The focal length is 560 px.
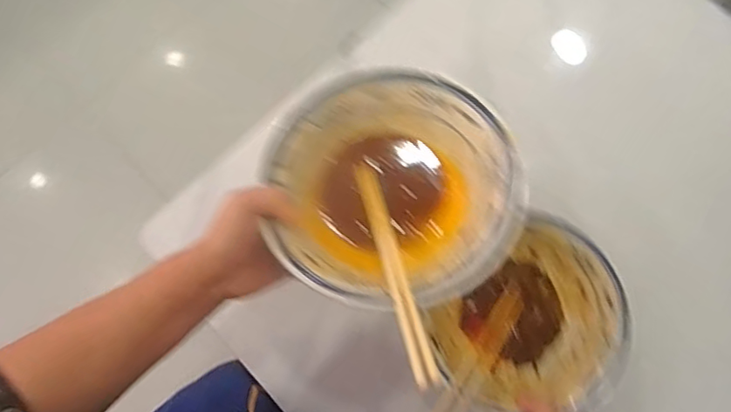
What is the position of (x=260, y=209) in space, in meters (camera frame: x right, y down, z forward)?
(-0.080, 0.003, 0.419)

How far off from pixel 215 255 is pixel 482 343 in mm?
283

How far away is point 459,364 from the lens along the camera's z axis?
1.740ft

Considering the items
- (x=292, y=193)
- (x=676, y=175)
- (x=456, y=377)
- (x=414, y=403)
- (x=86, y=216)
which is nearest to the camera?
(x=292, y=193)

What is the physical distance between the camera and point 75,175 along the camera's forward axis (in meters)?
1.67

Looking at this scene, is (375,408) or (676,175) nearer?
(375,408)

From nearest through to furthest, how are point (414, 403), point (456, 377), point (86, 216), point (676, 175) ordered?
point (456, 377) < point (414, 403) < point (676, 175) < point (86, 216)

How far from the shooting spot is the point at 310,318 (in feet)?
2.04

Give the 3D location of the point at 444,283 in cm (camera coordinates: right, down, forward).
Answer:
(5.4, 5.4, 39.3)

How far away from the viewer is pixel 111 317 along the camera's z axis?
0.38 meters

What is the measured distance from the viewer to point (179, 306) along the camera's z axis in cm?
40.0

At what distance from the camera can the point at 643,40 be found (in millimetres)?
674

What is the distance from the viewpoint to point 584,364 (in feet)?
1.77

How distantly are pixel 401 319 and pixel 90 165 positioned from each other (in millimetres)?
1621

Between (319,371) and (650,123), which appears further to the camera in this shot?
(650,123)

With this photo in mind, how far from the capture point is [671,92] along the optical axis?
0.66m

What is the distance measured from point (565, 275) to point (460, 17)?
0.35m

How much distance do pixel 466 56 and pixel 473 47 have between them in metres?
0.01

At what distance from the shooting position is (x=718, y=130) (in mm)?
655

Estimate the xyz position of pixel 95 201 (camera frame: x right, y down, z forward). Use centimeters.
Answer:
(-86.4, -1.5, 171.8)

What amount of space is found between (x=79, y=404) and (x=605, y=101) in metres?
0.62

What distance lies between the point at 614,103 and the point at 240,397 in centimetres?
53.2

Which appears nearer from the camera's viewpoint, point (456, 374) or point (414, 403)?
point (456, 374)
